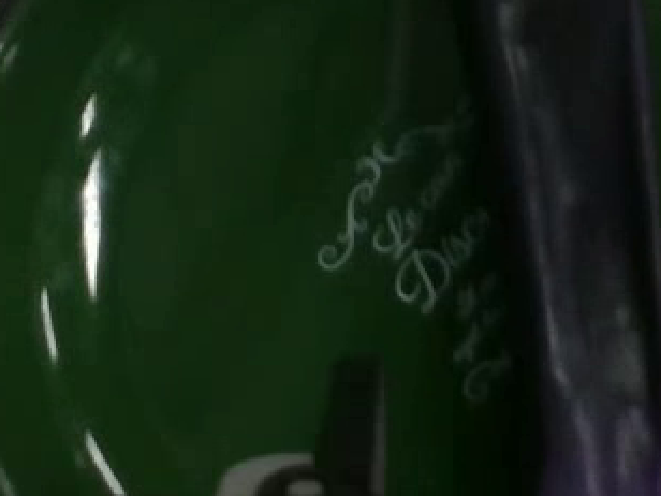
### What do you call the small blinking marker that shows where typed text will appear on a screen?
The cursor

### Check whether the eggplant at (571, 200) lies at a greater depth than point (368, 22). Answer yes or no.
no

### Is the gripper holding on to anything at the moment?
I can't see it clearly holding anything; a dark finger just shows at the bottom of the view.

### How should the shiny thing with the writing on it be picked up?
Grip it gently by the rim and keep it level, since its glossy surface could be slippery.

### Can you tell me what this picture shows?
It's a dim, blurry close-up of a shiny green plate-like surface with pale curly lettering, a glossy dark purplish object on the right, and part of a gripper at the bottom.

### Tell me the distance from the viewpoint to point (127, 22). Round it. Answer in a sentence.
The camera is separated from point (127, 22) by 31 centimeters.

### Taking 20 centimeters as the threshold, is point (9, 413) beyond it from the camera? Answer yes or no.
yes

